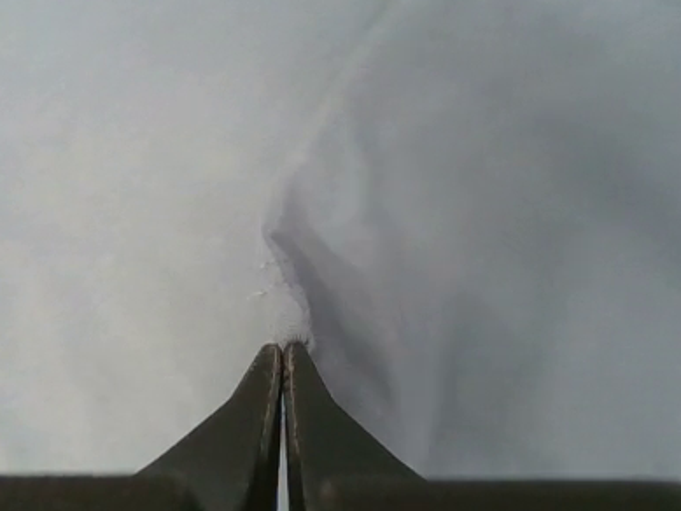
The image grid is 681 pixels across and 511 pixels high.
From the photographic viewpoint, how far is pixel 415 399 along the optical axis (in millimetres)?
191

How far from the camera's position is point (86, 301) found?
22.9cm

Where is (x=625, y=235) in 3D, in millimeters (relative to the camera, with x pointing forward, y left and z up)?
(168, -68, 5)

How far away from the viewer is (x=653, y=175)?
0.541 ft

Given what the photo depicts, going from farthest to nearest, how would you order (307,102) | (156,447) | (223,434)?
(156,447) → (307,102) → (223,434)

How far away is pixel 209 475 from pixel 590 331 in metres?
0.123

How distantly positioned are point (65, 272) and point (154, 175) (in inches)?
1.99

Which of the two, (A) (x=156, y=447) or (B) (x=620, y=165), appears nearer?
(B) (x=620, y=165)

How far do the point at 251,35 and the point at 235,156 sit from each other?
0.035 metres

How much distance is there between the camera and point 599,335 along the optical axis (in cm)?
17.3

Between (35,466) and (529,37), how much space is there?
22.0 centimetres

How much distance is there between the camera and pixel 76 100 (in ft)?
0.725

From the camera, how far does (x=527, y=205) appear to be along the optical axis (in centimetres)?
17.5

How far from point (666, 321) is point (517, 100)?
0.208ft

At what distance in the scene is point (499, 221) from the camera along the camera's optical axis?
0.178 meters

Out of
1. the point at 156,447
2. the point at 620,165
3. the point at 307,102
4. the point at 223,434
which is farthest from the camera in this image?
the point at 156,447

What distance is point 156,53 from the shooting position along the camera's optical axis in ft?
0.683

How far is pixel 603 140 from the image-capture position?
0.550 ft

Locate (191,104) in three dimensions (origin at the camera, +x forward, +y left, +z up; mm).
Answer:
(206, 45, 46)

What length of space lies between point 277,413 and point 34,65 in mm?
176

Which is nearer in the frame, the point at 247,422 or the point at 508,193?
the point at 247,422

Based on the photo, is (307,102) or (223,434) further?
(307,102)

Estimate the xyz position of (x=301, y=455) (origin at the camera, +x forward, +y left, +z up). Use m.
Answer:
(0.086, 0.005, -0.025)
